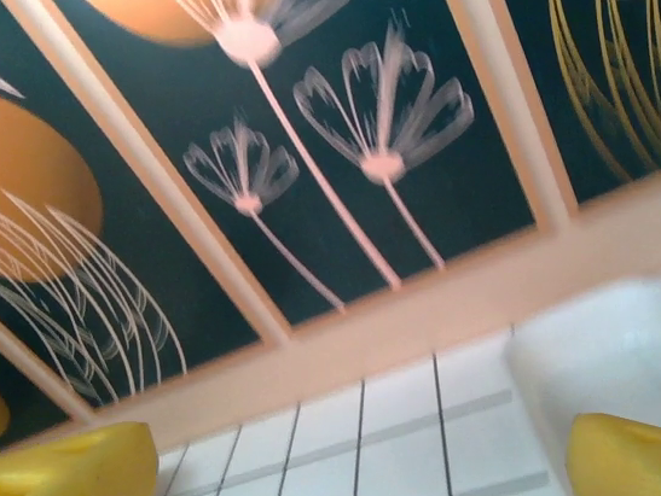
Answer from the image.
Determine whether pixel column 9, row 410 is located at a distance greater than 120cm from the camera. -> No
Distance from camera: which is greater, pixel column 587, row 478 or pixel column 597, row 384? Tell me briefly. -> The farther one is pixel column 597, row 384.
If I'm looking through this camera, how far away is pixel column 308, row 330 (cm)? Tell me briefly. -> It's 58.5cm away.
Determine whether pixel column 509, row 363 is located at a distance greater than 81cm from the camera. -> No
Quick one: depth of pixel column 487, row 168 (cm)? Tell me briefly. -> Depth: 47.0cm.
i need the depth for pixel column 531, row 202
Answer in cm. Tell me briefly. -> 48.0cm or so.
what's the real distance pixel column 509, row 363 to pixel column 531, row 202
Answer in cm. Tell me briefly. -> 17.1cm
